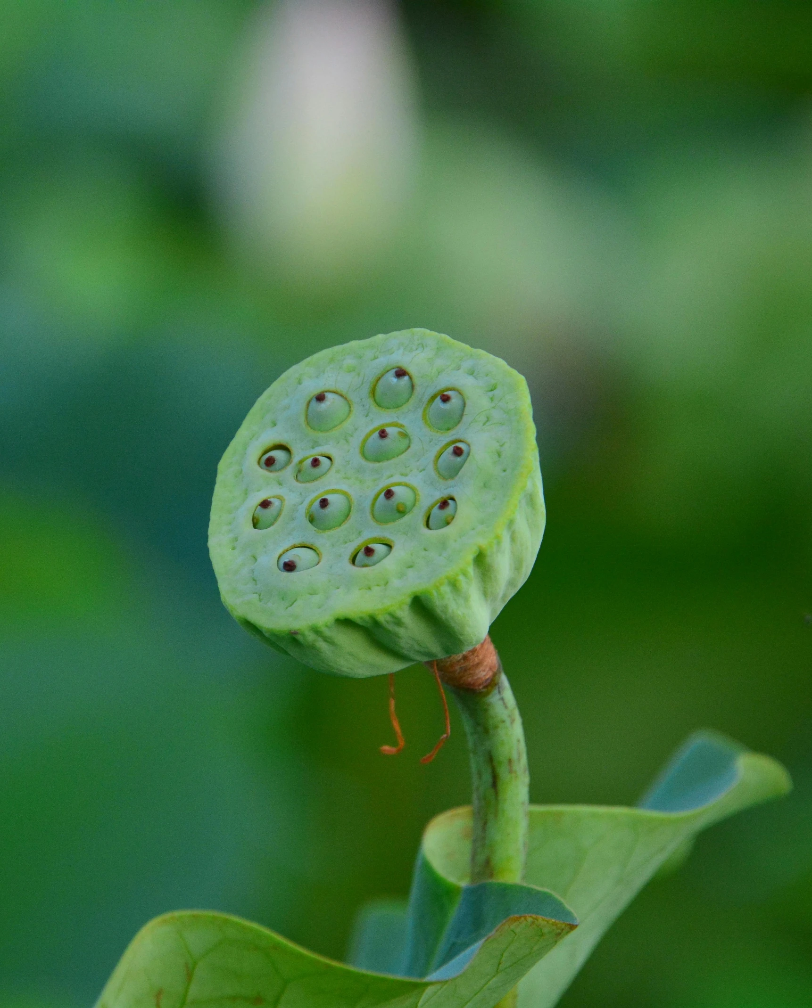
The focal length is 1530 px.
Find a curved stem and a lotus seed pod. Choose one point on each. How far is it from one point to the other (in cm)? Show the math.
Curved stem: pixel (491, 762), depth ≈ 34.6 cm
Lotus seed pod: pixel (381, 493), depth ≈ 33.7 cm
Difference in the image plane ≈ 6.6 cm
Depth difference = 34.6 − 33.7 = 0.9 cm
Total distance = √(difference in the image plane² + depth difference²) = √(6.6² + 0.9²) = 6.7 cm
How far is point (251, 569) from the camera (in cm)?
33.4
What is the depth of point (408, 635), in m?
0.319
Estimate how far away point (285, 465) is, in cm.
35.3
